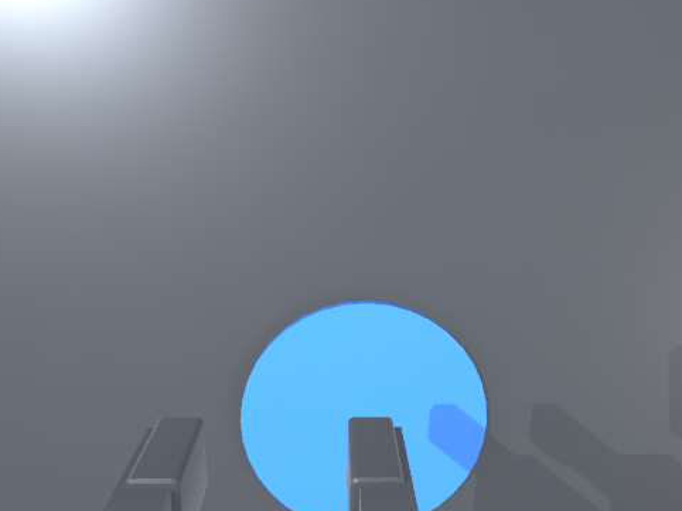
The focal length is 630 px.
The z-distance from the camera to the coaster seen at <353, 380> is 24 cm.
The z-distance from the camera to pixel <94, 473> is 25 cm.
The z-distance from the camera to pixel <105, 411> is 24 cm.
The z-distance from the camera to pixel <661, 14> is 22 cm.
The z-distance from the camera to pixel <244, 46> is 22 cm.
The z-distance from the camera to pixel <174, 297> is 23 cm.
